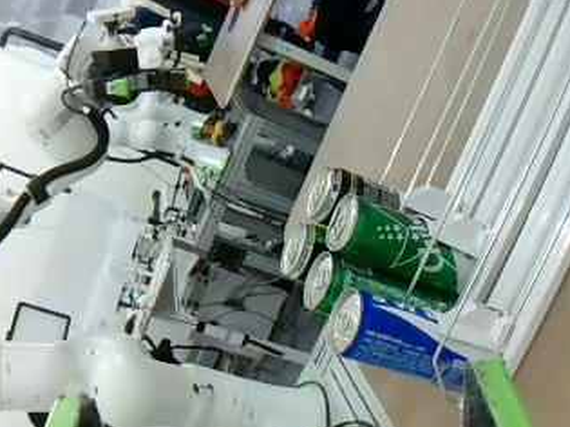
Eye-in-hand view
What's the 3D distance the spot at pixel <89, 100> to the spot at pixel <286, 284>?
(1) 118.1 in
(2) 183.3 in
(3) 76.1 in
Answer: 1
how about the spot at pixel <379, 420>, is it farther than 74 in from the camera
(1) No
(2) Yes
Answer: 1
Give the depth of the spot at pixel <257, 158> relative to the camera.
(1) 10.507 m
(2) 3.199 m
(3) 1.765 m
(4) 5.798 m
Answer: 2
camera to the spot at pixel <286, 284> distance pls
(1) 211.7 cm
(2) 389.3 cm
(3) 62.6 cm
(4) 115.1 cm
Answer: 2
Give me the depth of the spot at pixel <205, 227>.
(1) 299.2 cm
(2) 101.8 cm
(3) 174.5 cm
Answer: 1
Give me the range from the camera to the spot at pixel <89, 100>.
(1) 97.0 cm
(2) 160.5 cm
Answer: 1
